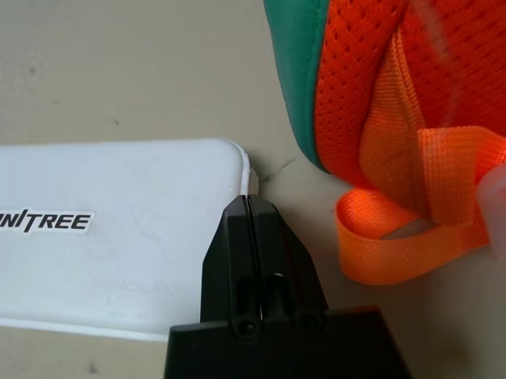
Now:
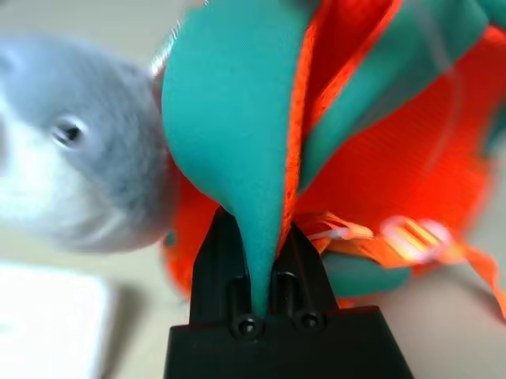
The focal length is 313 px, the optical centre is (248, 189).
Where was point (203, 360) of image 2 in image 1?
on the gripper
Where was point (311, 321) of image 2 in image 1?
on the gripper
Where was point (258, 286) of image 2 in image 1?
moved
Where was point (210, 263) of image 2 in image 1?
on the gripper
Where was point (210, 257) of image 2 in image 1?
on the gripper
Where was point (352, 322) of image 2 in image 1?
on the gripper
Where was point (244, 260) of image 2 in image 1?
moved
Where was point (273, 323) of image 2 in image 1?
on the gripper
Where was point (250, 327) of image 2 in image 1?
on the gripper
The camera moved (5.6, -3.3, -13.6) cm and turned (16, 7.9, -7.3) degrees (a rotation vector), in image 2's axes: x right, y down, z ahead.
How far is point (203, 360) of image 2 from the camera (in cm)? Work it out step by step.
In image 1: it moves with the camera, so can't triangulate
Depth ~ 6.2 cm
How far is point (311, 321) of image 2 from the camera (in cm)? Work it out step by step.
In image 1: it moves with the camera, so can't triangulate
Depth ~ 6.9 cm
